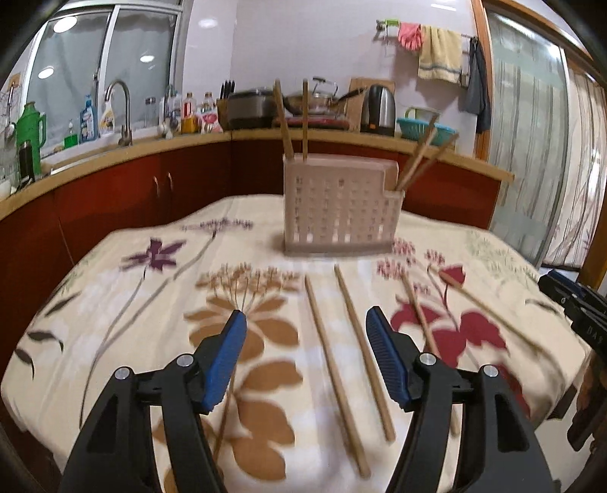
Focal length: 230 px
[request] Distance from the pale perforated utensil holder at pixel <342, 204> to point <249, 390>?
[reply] approx 260 mm
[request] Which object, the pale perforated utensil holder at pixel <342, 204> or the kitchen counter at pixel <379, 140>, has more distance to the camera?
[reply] The kitchen counter is more distant.
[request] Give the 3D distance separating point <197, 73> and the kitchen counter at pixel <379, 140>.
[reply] Around 1360 mm.
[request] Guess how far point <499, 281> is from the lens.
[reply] About 318 mm.
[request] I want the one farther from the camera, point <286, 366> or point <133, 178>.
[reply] Point <133, 178>.
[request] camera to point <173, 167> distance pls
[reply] Maybe 716 mm.
